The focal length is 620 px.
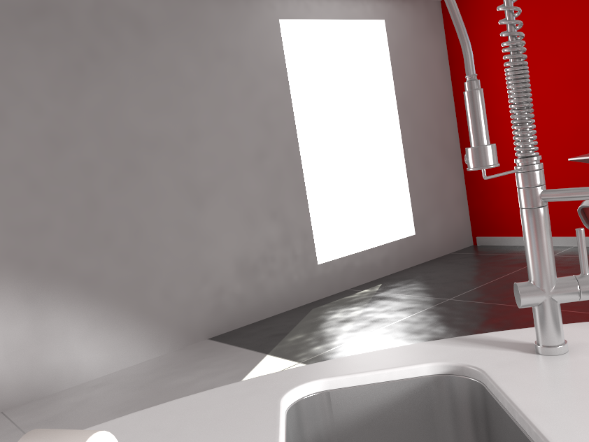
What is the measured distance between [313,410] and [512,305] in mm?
3635

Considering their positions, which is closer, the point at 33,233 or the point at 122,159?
the point at 33,233

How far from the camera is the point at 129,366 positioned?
14.0 ft

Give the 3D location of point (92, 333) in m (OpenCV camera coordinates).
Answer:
(-1.36, 0.76, 4.12)

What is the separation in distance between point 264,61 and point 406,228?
2.28 m

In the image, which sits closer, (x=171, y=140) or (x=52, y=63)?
(x=52, y=63)

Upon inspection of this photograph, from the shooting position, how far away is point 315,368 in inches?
42.8

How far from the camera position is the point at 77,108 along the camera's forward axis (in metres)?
4.09

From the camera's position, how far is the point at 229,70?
486cm

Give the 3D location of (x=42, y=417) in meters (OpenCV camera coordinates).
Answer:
(-1.47, 1.14, 3.56)

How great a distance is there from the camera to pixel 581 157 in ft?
11.1

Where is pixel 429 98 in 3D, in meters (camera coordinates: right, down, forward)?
(1.37, -1.24, 6.37)

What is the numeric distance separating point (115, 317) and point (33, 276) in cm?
63

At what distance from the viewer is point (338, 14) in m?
5.61

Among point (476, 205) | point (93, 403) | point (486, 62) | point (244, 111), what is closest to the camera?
point (93, 403)

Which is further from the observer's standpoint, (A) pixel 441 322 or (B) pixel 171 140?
(B) pixel 171 140

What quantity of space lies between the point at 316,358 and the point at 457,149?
3.59 meters

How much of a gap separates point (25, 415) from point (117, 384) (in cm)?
57

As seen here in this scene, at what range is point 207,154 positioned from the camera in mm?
4715

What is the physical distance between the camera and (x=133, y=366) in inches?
168

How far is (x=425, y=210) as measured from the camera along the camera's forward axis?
20.7ft

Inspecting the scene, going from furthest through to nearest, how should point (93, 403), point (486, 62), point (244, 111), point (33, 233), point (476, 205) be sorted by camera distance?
point (476, 205)
point (486, 62)
point (244, 111)
point (33, 233)
point (93, 403)

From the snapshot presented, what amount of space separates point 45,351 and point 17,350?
0.57 ft
